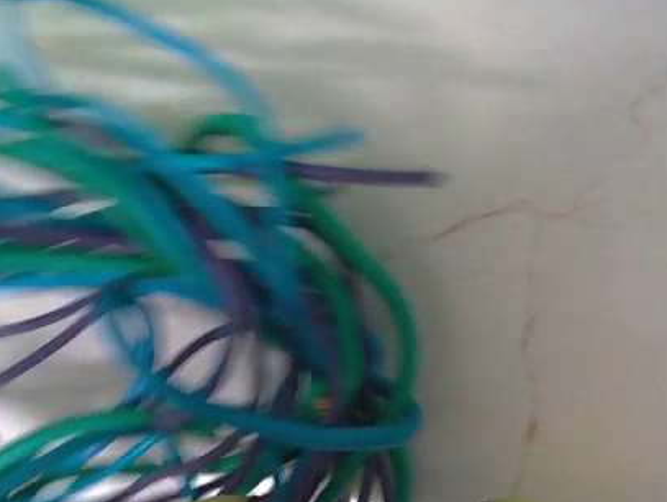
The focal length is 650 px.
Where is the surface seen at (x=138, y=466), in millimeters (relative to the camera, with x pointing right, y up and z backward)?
(-34, -38, -112)

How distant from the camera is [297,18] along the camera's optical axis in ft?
0.349

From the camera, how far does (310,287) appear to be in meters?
0.101

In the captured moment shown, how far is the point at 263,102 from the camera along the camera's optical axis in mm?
109

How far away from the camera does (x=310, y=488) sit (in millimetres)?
102

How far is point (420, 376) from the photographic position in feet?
0.348

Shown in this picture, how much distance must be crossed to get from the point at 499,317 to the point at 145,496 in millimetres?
70

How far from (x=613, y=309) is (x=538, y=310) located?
0.037ft

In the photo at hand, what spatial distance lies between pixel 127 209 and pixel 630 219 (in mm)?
77

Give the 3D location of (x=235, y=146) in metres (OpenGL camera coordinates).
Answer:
(-0.016, 0.017, -0.110)

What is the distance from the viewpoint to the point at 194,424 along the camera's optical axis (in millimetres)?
108

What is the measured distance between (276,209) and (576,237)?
1.84 inches

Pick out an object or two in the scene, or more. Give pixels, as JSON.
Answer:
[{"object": "cables", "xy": [176, 315]}]

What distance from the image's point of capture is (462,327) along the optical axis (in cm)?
10.4

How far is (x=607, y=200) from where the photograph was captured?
0.096 m
